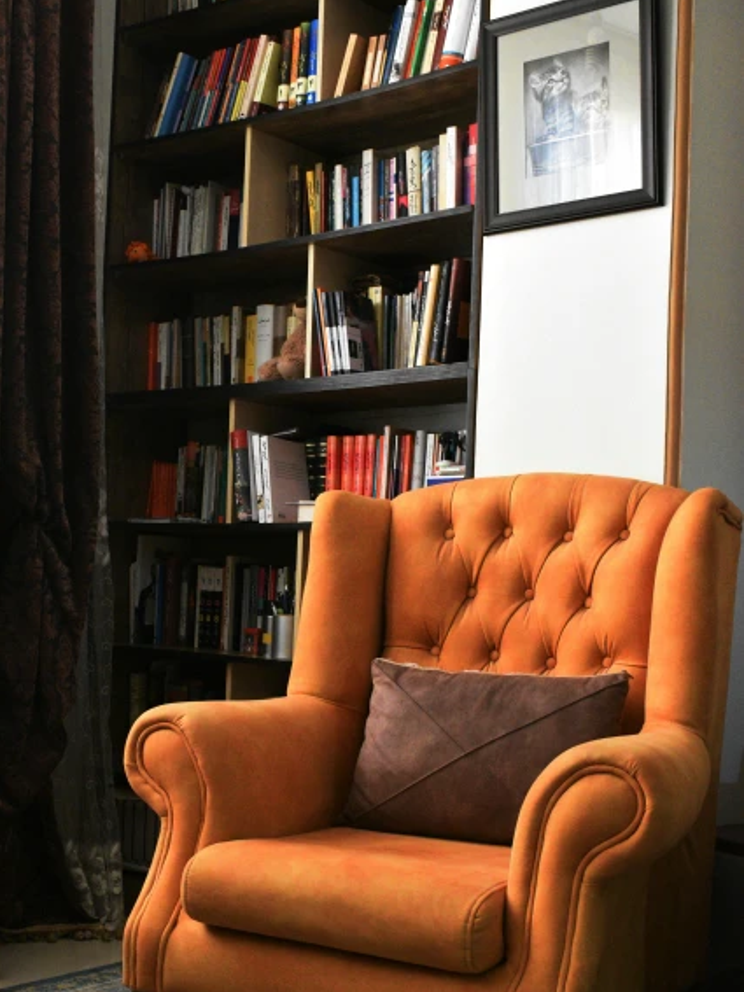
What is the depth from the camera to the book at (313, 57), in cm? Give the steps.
Edges: (315, 19), (311, 104)
Real size across the line of sight ≈ 21.9 cm
Apparent size = √((315 - 311)² + (104 - 19)²) = 85 px
Focal length ≈ 1370 px
Distance from the camera = focal length · real size / apparent size = 1370 · 21.9 / 85 = 353.0 cm
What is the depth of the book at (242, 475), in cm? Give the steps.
Edges: (240, 429), (242, 521)
Real size across the line of sight ≈ 24.4 cm
Apparent size = √((242 - 240)² + (521 - 429)²) = 92 px
Distance from the camera = focal length · real size / apparent size = 1370 · 24.4 / 92 = 363.3 cm
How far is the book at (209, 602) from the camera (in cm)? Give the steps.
Edges: (211, 566), (207, 650)
Real size across the line of sight ≈ 23.3 cm
Apparent size = √((211 - 207)² + (650 - 566)²) = 84 px
Distance from the camera = focal length · real size / apparent size = 1370 · 23.3 / 84 = 380.0 cm
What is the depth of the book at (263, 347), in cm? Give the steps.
Edges: (263, 305), (263, 379)
Real size across the line of sight ≈ 19.9 cm
Apparent size = 379 - 305 = 74 px
Distance from the camera = focal length · real size / apparent size = 1370 · 19.9 / 74 = 368.4 cm
